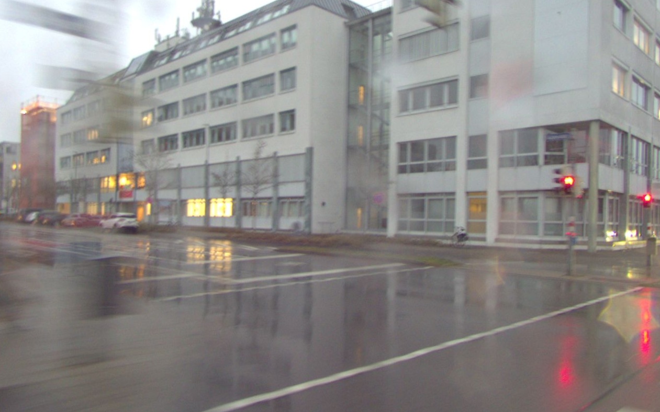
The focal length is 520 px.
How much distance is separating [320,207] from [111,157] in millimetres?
38537

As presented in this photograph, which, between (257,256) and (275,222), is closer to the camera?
(257,256)

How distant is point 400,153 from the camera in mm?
37226

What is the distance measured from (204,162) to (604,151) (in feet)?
119

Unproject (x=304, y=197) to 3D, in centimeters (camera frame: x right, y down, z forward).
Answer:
(-220, -63, 4379)

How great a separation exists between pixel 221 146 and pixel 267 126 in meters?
6.88

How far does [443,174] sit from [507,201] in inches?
172

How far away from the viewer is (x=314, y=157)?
4332 centimetres

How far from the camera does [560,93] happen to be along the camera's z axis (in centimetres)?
3016

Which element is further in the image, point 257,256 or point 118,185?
point 118,185

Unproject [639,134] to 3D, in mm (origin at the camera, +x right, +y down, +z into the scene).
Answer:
(18826, -4197, 34076)

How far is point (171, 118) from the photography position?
2296 inches

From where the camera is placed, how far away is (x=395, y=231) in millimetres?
37163

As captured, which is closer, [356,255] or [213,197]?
[356,255]

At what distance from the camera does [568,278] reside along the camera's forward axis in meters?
14.9

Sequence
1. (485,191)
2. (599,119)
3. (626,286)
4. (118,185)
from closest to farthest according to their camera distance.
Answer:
(626,286), (599,119), (485,191), (118,185)

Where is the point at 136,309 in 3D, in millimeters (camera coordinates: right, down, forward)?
(-3319, 1721, 8607)

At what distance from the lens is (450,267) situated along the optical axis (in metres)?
16.9

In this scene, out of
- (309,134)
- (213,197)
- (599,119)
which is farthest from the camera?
(213,197)

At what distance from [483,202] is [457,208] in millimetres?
2760

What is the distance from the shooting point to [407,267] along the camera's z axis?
16934mm

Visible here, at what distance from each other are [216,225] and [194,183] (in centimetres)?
578

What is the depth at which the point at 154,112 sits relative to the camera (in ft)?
202
